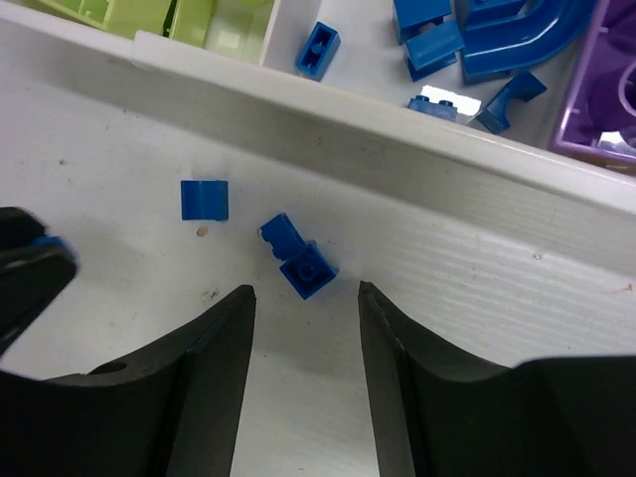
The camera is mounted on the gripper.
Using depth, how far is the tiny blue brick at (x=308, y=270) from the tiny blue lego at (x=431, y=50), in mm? 85 mm
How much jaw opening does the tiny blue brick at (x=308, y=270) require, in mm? 16 mm
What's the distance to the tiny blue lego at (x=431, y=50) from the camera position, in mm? 119 mm
